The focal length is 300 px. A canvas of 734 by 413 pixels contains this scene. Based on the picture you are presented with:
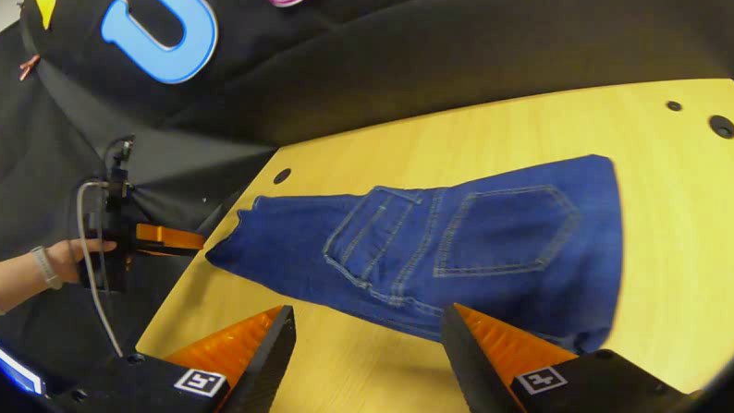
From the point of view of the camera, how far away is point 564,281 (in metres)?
0.182

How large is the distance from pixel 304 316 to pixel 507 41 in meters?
0.514

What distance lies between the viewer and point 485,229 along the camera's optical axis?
0.271 metres

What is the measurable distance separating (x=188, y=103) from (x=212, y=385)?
2.481 feet

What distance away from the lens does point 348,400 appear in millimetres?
241

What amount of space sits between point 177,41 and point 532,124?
2.190 ft

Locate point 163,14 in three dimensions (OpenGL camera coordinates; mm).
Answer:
(-391, 405, -341)

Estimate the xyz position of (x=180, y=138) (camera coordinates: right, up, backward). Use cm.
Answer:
(-59.2, 23.5, -77.9)

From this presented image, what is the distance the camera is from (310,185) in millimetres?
600

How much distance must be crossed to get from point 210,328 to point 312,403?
286mm

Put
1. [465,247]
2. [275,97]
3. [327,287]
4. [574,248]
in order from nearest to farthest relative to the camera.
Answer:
[574,248] < [465,247] < [327,287] < [275,97]

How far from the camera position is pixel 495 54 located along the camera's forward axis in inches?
13.84

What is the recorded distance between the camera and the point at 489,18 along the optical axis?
298 mm

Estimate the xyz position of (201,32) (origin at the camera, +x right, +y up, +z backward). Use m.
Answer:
(-0.308, 0.358, -0.390)

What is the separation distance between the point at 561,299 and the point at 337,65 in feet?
1.603

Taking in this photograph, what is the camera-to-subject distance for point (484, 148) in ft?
1.297

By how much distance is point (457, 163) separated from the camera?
1.339 feet

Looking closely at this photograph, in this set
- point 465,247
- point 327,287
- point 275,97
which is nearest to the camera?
point 465,247

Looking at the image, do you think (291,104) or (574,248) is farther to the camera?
(291,104)

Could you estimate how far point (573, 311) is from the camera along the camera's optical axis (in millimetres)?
160

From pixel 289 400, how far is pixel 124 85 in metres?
0.898

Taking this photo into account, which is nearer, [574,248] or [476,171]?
[574,248]

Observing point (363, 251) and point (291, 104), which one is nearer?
point (363, 251)
